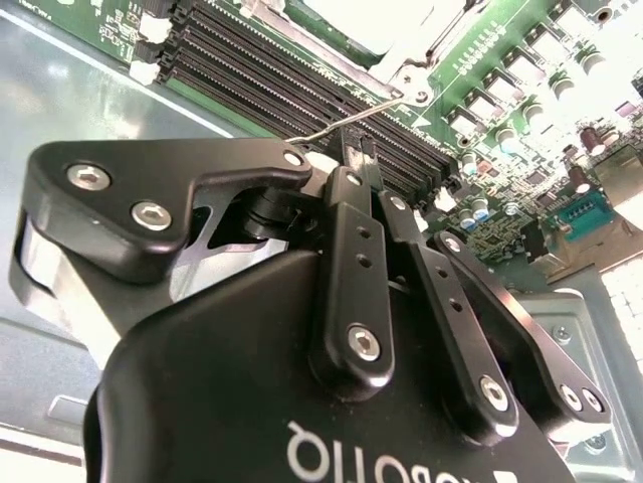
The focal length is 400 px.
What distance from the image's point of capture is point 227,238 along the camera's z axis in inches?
4.42

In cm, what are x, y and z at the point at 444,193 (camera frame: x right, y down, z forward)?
(6.2, -2.3, 19.7)

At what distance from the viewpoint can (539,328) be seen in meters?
0.111

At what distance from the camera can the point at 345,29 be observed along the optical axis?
0.151 m

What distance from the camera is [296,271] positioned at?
0.290 feet

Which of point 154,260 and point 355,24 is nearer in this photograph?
point 154,260

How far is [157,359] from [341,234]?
51 millimetres

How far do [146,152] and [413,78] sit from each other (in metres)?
0.119

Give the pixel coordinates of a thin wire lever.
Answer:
(361, 116)

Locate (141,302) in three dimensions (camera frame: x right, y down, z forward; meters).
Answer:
(-0.033, 0.011, 0.073)

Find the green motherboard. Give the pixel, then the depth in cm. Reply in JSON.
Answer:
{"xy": [482, 45], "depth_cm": 15.7}

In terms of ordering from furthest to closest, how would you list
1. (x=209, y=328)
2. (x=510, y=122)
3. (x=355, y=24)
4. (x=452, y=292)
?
(x=510, y=122) > (x=355, y=24) > (x=452, y=292) > (x=209, y=328)

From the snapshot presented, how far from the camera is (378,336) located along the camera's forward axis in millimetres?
74

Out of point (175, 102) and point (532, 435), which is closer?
point (532, 435)

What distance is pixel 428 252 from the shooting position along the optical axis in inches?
4.43

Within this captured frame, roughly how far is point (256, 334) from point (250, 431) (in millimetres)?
17

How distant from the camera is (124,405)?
0.174 feet

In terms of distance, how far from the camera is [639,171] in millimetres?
171

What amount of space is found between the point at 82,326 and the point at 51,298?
0.55 inches
